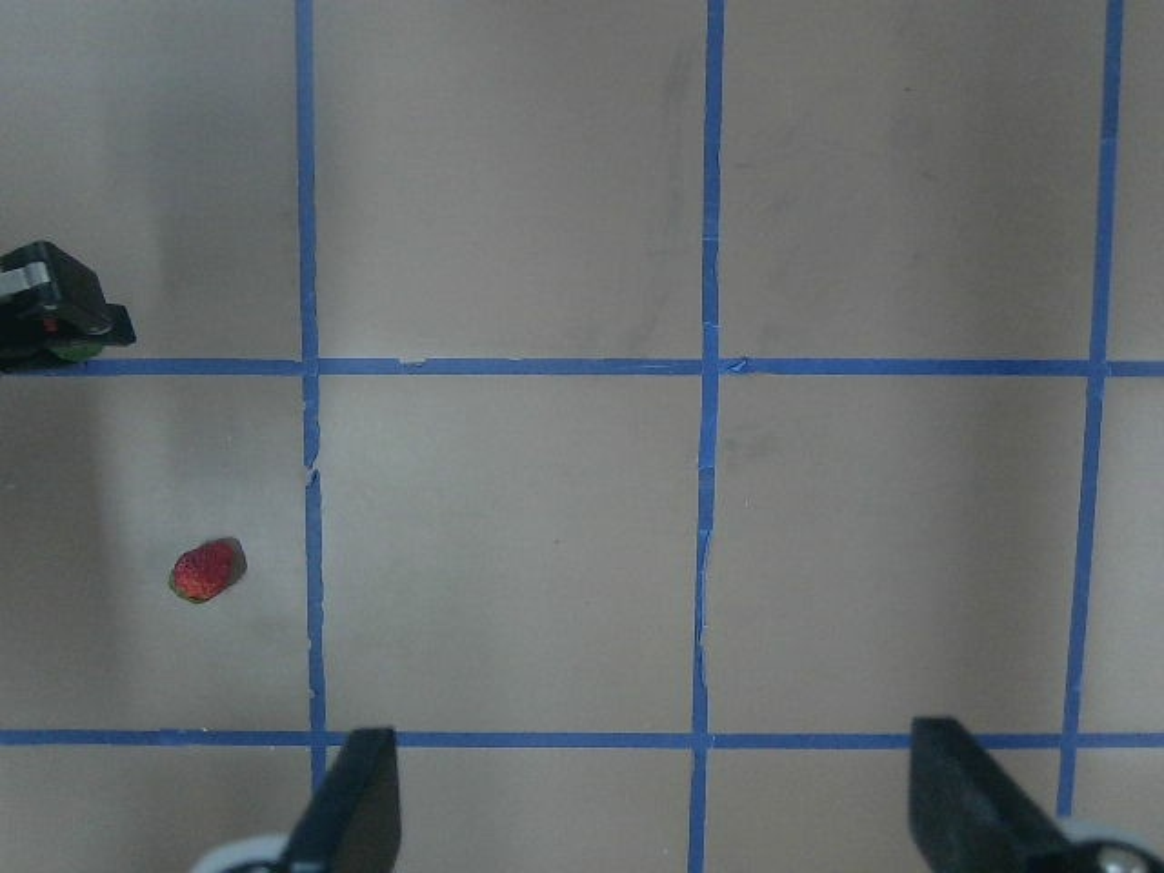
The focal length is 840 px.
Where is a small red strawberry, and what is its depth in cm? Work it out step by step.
Position in the image: (211, 568)
Edges: (197, 549), (219, 593)
Size in the image = √((219 - 197)² + (593 - 549)²) = 49 px
Real size ≈ 3.0 cm
Depth = focal length · real size / size in the image = 840 · 3.0 / 49 = 51.4 cm
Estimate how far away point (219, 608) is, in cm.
53.1
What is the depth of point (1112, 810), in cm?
54.6
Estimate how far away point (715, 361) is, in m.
0.516
